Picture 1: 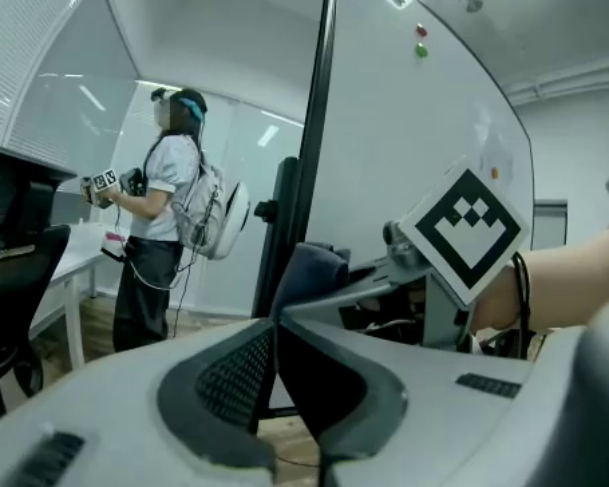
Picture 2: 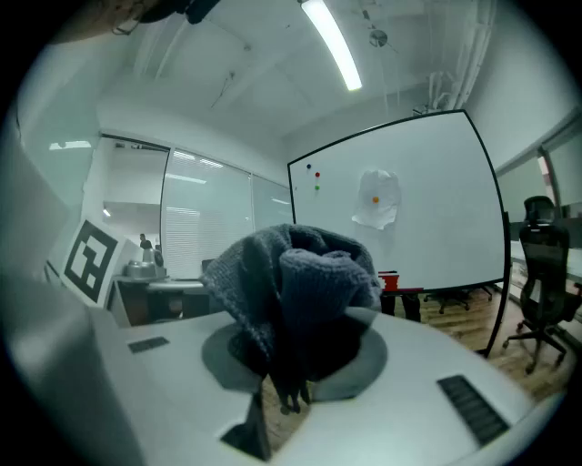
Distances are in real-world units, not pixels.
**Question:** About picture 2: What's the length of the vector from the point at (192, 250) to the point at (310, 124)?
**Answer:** 3.47 metres

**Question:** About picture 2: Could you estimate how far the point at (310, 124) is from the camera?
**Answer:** 2.74 metres

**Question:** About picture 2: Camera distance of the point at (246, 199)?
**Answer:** 2.20 metres

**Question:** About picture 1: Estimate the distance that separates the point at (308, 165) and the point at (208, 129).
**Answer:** 2.18 metres

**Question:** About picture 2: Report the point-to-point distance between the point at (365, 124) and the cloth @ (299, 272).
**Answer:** 3.29 metres

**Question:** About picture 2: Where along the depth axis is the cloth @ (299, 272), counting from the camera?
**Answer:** 0.07 metres

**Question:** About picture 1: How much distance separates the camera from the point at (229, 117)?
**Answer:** 1.84 metres

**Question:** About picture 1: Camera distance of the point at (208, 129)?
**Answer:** 1.78 metres

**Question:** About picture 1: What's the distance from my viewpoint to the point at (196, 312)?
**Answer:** 1.84 metres

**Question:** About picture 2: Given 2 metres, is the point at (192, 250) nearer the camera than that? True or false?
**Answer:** true

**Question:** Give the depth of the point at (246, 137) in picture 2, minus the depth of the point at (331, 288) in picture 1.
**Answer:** 2.05 metres

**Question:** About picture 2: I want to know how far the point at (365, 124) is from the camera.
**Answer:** 2.13 metres

